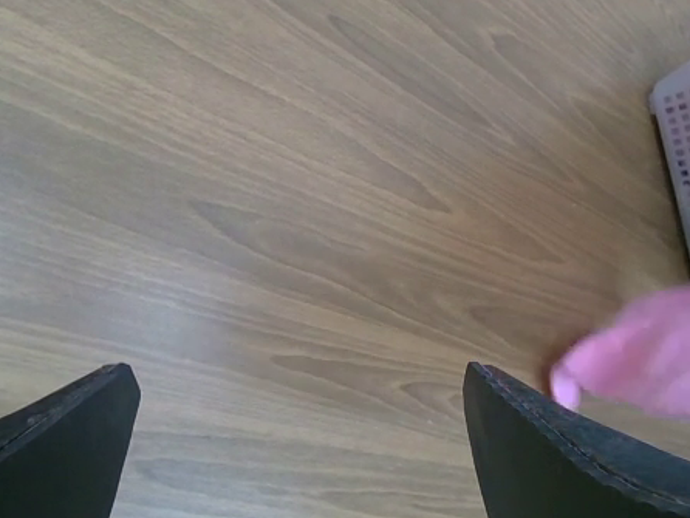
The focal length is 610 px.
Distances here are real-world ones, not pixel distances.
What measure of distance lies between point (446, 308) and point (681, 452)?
354 millimetres

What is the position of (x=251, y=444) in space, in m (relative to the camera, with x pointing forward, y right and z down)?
(0.322, -0.051, 0.101)

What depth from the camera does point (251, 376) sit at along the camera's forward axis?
32.7 cm

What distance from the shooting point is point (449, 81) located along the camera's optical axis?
0.448 m

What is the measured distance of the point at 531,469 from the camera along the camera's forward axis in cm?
10.6

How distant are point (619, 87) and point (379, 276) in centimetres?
35.5

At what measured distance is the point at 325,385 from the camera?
1.163 ft

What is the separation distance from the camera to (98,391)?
0.124 m

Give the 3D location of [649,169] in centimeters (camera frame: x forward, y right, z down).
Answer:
(60.8, 29.6, -8.6)

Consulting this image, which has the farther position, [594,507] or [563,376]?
[563,376]

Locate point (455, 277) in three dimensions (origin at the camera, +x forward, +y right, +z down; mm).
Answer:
(430, 77, 14)

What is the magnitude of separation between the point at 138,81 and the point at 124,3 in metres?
0.039

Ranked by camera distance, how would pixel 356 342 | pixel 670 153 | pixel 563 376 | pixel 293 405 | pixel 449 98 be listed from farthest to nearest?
pixel 670 153 > pixel 563 376 > pixel 449 98 > pixel 356 342 > pixel 293 405

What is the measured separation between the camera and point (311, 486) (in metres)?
0.341

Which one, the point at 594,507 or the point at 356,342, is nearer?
the point at 594,507

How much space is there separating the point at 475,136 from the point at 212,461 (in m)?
0.298

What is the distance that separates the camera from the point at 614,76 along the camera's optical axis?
1.925 ft

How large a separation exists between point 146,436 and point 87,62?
0.604 feet

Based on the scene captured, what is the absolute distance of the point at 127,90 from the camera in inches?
12.03

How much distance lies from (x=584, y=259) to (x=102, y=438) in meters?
0.477

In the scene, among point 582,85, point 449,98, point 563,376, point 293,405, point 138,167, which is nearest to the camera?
point 138,167

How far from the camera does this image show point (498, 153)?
0.473m

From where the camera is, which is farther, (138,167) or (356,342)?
(356,342)
